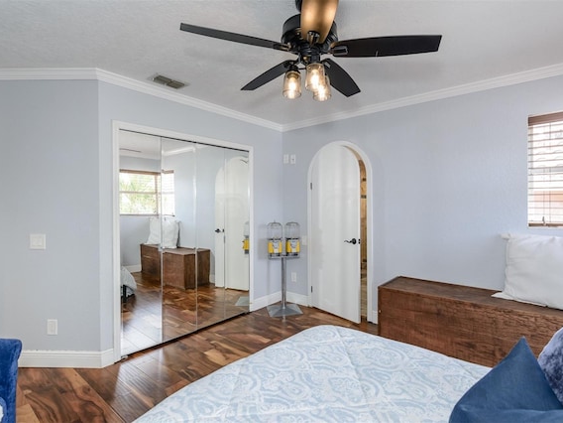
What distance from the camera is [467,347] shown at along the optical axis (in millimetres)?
2258

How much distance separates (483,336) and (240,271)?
8.33 ft

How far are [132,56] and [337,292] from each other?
9.99 feet

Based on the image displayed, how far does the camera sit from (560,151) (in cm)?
241

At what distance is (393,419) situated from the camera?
3.12ft

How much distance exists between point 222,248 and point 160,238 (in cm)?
75

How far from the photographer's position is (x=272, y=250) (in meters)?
3.75

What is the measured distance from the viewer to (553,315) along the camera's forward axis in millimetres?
1953

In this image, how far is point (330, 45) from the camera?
5.09 ft

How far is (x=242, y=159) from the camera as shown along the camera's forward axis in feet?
12.2

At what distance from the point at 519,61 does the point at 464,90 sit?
1.68 ft

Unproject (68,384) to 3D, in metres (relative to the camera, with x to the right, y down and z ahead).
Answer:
(-1.58, 1.29, 2.33)

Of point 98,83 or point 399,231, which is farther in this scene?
point 399,231

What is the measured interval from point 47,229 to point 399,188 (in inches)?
129

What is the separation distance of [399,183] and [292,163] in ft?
4.90

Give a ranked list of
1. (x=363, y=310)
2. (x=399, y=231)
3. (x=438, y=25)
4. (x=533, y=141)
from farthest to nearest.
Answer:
1. (x=363, y=310)
2. (x=399, y=231)
3. (x=533, y=141)
4. (x=438, y=25)

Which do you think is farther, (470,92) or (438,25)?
(470,92)

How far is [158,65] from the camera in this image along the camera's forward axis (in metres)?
2.43

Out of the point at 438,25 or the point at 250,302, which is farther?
the point at 250,302

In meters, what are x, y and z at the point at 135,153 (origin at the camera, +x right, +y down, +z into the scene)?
(-1.33, -0.53, 2.83)

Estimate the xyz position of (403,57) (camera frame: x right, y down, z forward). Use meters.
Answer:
(0.93, -1.17, 2.25)

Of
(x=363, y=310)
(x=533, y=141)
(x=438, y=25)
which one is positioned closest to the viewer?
(x=438, y=25)

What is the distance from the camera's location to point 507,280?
2.38 metres
